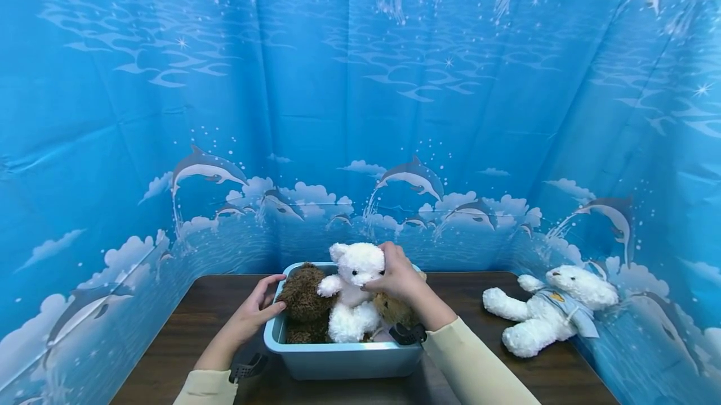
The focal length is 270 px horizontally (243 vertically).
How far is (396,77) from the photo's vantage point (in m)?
0.593

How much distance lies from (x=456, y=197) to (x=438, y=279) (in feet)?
1.069

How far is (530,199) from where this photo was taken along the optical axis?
0.776m

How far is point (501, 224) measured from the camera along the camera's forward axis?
79.3 cm

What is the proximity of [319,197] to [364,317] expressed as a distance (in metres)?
0.371

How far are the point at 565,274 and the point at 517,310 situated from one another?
15.2 cm

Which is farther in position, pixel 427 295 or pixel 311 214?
pixel 311 214

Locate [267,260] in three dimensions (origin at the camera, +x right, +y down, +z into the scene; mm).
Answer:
(-346, 221, 907)

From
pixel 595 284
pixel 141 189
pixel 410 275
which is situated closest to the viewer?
pixel 410 275

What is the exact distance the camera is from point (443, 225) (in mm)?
805

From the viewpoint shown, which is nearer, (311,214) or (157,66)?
(157,66)

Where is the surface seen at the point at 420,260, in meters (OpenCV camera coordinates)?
(0.169, 0.218, 0.883)

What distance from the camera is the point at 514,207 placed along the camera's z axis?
766mm

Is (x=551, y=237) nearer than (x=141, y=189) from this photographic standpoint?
No

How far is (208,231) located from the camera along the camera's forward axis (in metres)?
0.761

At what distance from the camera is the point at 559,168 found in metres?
0.703

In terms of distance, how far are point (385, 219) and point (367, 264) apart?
0.271 m

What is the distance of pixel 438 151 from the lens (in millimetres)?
685

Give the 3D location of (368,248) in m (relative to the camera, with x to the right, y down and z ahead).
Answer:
(-0.001, 0.109, 0.557)

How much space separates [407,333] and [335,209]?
0.432 m

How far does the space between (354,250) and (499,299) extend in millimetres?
437

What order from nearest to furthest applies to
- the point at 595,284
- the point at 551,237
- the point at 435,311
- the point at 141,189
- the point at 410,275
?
the point at 435,311 < the point at 410,275 < the point at 141,189 < the point at 595,284 < the point at 551,237

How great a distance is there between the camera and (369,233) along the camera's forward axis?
83.1cm
